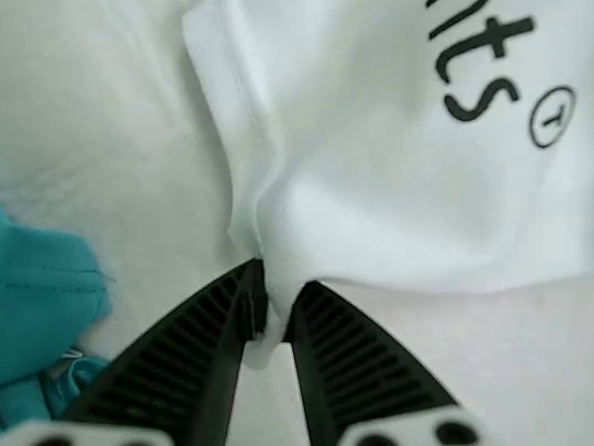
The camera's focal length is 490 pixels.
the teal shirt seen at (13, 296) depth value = 0.15 m
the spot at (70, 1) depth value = 0.15 m
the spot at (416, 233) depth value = 0.15 m
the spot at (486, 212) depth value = 0.14 m
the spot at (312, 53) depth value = 0.14 m
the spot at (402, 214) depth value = 0.14 m
